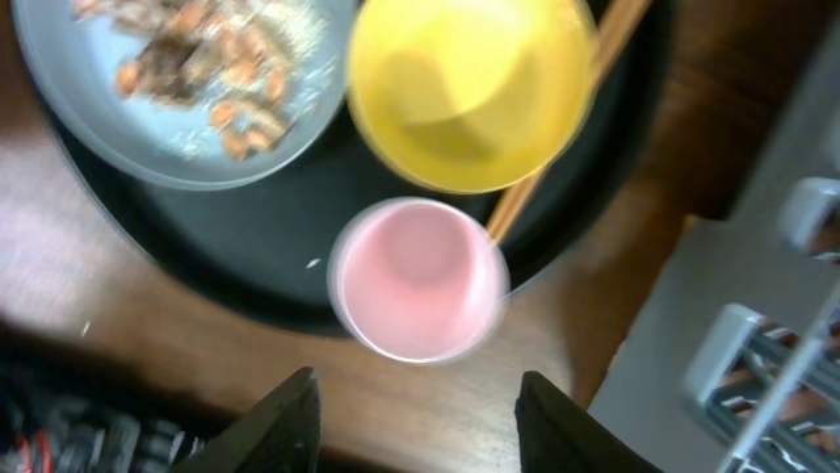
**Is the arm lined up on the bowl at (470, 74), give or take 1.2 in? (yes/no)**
no

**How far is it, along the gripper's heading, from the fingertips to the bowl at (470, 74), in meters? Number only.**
0.198

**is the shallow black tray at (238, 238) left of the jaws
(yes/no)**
yes

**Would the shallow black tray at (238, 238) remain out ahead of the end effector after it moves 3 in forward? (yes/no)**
yes

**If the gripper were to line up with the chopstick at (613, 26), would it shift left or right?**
right

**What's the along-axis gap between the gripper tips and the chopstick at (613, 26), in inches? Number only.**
7.4

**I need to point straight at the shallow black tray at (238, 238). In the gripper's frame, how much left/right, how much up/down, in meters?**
left 0.119; down 0.048

